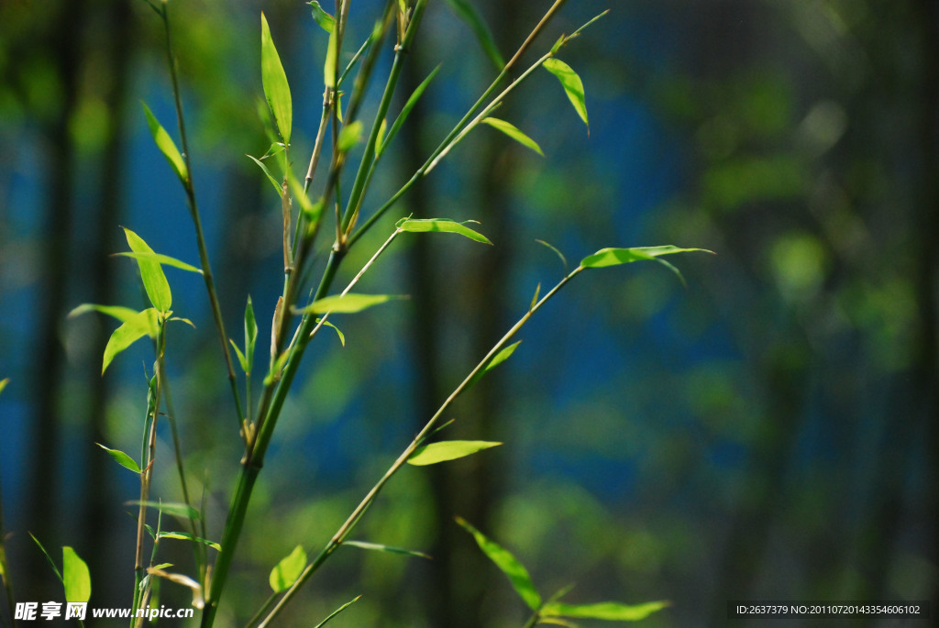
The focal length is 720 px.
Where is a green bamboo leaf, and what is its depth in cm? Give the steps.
Position in the image: (275, 83)
Edges: (261, 11), (287, 146)
Apparent span = sqrt((287 - 261)^2 + (146 - 11)^2) = 137 px
True span: about 7.4 cm
Distance = focal length * true span / apparent span = 720 * 7.4 / 137 = 38.9 cm
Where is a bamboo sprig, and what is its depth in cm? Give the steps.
Position in the image: (407, 453)
Edges: (259, 627), (579, 267)
Apparent span = sqrt((579 - 259)^2 + (627 - 267)^2) = 482 px
True span: about 25.7 cm
Distance = focal length * true span / apparent span = 720 * 25.7 / 482 = 38.4 cm
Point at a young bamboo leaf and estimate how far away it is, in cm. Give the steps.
Position in the image: (603, 611)
Edges: (541, 611), (669, 604)
Apparent span = sqrt((669 - 541)^2 + (611 - 604)^2) = 128 px
True span: about 6.5 cm
Distance = focal length * true span / apparent span = 720 * 6.5 / 128 = 36.6 cm
